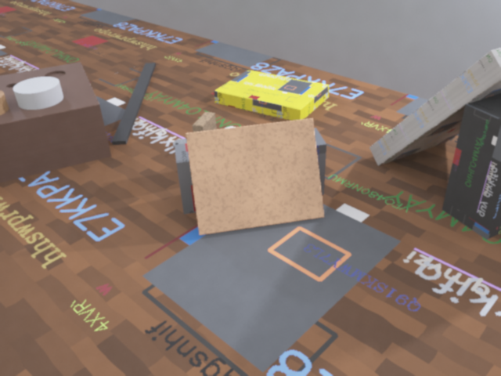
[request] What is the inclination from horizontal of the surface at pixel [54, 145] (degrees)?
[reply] Around 90 degrees
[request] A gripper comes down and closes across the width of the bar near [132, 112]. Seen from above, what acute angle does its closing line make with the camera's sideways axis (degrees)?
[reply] Around 0 degrees
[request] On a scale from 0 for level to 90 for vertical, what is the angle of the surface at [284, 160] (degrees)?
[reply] Around 60 degrees
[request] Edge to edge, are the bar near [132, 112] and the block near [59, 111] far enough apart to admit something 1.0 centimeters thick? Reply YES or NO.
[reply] NO
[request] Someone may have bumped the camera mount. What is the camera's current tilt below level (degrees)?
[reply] Around 34 degrees
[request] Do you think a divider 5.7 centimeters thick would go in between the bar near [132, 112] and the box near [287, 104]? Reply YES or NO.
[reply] YES
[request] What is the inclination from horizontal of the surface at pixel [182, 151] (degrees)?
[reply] Around 0 degrees
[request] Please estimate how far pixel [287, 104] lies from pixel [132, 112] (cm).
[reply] Around 18.8 centimeters
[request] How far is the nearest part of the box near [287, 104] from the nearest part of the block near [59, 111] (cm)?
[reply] Around 14.3 centimeters
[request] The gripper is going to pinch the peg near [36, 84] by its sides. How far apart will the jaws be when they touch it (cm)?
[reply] Around 4.3 centimeters
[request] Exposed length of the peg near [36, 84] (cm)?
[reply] Around 1.7 centimeters
